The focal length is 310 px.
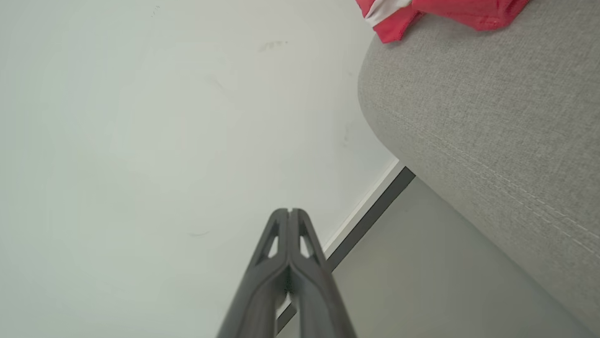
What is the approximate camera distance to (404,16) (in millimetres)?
311

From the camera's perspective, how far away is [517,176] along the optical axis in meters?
0.19

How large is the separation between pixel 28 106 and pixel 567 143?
27.59 inches

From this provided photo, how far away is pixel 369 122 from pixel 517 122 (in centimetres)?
24.6

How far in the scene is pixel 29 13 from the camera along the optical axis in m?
0.45

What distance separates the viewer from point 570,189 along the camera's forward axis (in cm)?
15.6

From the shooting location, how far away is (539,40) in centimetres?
18.7

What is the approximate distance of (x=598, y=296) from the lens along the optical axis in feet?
0.49

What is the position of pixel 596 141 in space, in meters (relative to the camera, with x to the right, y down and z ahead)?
(0.145, -0.014, 0.146)

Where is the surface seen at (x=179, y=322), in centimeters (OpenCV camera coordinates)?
(-32.9, 41.6, 76.9)

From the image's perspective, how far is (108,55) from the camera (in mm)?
495

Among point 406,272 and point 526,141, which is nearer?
point 526,141

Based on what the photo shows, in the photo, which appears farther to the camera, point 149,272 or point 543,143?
point 149,272

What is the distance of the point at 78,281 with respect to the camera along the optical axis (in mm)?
658

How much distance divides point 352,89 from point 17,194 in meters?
0.68

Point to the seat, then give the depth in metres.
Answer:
(548, 125), 0.170 metres

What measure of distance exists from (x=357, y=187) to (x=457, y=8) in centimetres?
49.9

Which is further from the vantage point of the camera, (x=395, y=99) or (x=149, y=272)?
(x=149, y=272)
